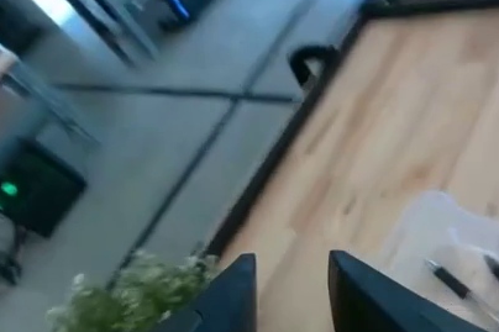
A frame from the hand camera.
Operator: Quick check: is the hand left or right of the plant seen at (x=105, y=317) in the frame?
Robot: right
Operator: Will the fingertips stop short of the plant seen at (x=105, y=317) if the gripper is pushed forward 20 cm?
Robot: no
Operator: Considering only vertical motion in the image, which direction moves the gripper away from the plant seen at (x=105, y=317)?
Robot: up
